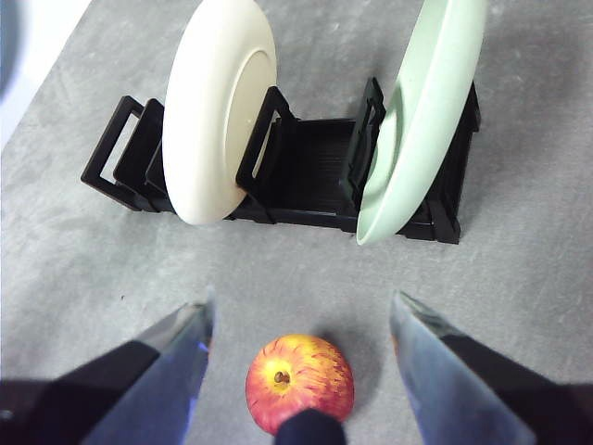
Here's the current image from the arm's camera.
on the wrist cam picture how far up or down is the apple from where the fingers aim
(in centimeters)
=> down by 12
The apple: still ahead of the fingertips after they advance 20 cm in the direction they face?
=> Nope
